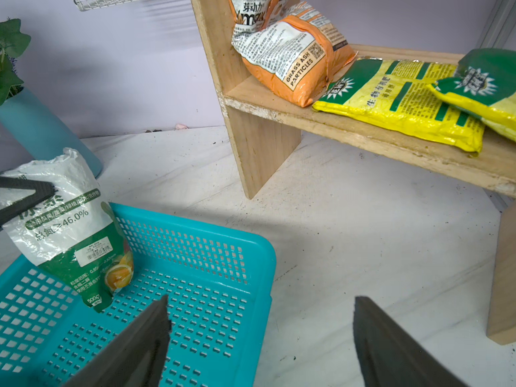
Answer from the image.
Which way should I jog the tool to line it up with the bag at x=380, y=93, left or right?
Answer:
right
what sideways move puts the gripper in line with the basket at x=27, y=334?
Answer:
330 mm left
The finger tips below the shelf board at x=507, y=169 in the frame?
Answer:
yes
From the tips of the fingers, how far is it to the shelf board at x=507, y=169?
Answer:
198 mm
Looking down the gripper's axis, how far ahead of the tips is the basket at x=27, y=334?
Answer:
130 mm
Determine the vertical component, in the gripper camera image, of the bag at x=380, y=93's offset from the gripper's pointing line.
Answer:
64 mm up
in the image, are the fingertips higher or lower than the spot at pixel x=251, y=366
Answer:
higher
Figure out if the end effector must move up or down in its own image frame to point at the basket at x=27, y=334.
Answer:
down
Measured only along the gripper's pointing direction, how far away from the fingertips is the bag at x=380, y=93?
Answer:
161 mm
